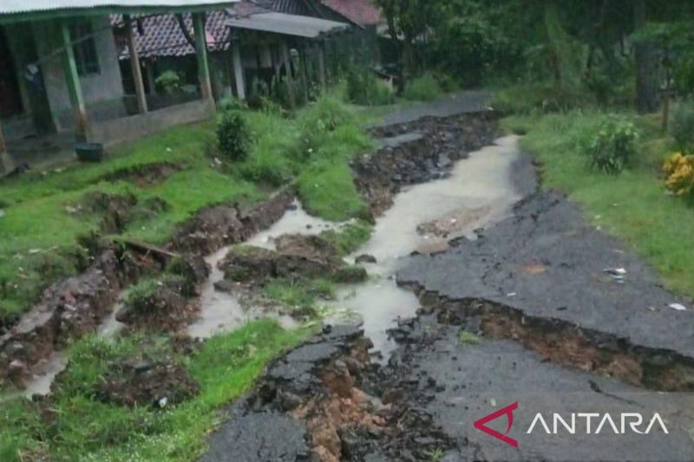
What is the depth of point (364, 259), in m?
11.656
